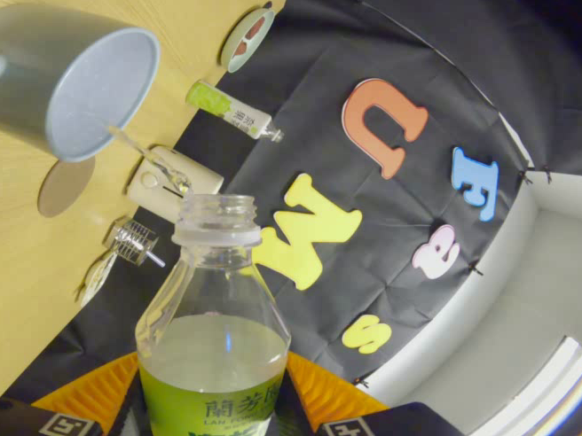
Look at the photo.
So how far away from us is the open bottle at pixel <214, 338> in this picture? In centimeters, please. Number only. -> 8.5
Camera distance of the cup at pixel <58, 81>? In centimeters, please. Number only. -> 6.4
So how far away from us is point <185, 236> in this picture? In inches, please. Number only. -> 3.8
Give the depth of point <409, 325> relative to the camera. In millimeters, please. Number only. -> 1165
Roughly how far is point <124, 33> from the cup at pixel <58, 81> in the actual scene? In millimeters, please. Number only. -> 37
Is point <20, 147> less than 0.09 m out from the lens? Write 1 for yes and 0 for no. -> 0
